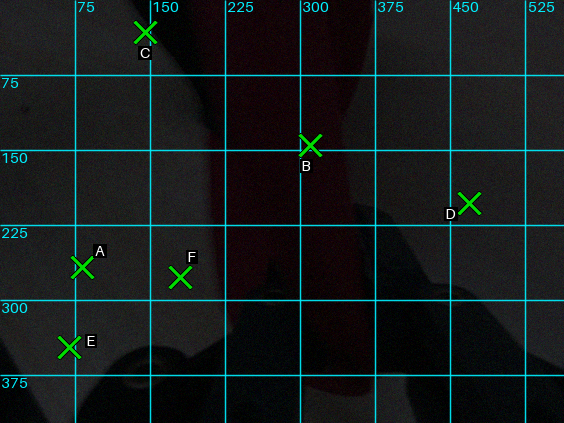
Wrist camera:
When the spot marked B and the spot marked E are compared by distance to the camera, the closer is the spot marked B.
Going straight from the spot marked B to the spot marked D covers 126 mm.
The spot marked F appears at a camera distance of 186 mm.
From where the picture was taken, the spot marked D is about 167 mm away.
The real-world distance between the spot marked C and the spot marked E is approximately 245 mm.
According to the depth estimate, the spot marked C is 312 mm from the camera.
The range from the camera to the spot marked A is 205 mm.
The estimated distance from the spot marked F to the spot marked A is 59 mm.
